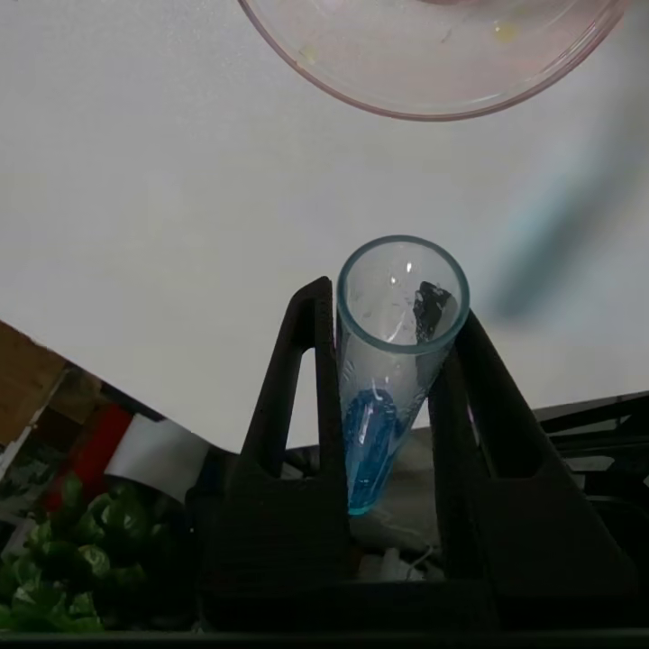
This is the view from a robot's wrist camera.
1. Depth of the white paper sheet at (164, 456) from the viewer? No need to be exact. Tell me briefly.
I'd say 2307 mm.
